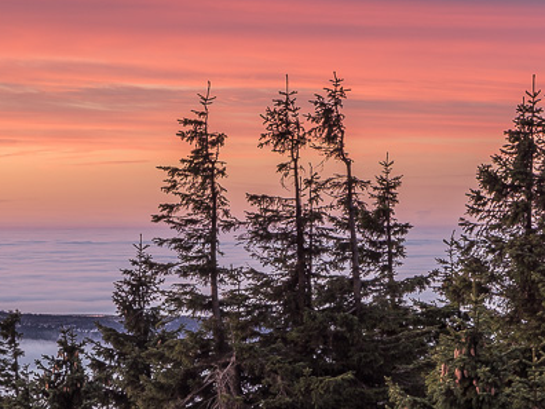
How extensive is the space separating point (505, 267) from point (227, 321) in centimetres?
763

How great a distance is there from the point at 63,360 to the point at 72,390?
108 centimetres

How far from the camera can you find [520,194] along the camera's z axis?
26.7 m

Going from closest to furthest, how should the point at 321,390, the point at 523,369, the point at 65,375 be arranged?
the point at 523,369, the point at 321,390, the point at 65,375

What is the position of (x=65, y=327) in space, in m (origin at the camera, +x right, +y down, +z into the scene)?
(-7.47, 4.43, 32.76)

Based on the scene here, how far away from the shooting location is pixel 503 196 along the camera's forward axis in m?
27.0

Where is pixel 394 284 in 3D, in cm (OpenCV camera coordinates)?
(333, 222, 2618)

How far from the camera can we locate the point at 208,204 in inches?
1013

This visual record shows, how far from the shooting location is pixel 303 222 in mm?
25844

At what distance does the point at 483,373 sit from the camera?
1346 cm

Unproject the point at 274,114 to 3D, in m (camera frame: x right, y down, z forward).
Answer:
(0.03, -2.44, 25.42)

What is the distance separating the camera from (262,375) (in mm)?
24340

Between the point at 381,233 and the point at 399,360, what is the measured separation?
363 cm

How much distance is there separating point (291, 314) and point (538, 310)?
6402mm

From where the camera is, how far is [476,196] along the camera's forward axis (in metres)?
28.0

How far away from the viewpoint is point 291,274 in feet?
85.0

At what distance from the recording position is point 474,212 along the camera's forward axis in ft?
91.8

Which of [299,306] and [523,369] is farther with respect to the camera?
[299,306]

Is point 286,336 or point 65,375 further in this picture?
point 65,375

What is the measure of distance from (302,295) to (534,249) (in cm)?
616

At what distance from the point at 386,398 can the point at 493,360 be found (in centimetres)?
1007

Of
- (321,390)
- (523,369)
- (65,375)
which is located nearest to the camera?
(523,369)

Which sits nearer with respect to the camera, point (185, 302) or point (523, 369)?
point (523, 369)
